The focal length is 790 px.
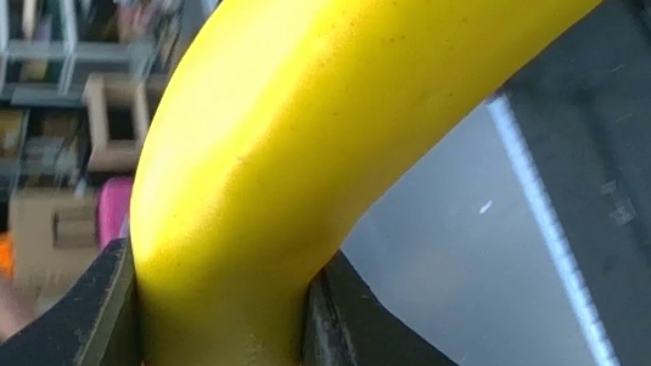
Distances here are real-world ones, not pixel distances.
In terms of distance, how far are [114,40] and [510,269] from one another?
13.907 ft

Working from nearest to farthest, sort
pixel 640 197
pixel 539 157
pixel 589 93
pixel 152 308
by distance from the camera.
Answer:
1. pixel 152 308
2. pixel 640 197
3. pixel 589 93
4. pixel 539 157

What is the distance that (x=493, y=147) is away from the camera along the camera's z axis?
1.879 ft

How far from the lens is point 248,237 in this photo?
10.7cm

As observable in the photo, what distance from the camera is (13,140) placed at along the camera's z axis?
4471mm

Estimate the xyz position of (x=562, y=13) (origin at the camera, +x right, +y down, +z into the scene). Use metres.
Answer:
(0.026, -0.019, 0.092)

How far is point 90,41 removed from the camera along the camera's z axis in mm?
4397

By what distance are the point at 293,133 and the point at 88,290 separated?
42 millimetres

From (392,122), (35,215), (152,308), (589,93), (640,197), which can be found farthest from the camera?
(35,215)

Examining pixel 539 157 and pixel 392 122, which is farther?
pixel 539 157

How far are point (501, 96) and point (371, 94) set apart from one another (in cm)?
48.5

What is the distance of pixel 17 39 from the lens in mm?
4226

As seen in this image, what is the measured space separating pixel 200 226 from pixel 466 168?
509 mm

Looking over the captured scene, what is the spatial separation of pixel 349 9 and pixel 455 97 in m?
0.018

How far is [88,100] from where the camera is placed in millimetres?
4090

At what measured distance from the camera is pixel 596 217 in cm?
49.2

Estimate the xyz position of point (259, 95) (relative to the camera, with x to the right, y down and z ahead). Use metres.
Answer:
(-0.008, -0.011, 0.097)

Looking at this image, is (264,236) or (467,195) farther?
(467,195)

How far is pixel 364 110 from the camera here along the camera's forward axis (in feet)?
0.312

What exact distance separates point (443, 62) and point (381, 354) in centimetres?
3.6

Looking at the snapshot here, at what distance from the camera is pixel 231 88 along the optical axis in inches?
3.90

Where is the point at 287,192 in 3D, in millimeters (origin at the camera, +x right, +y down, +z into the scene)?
(-5, 1, 102)

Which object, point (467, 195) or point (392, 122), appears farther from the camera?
point (467, 195)
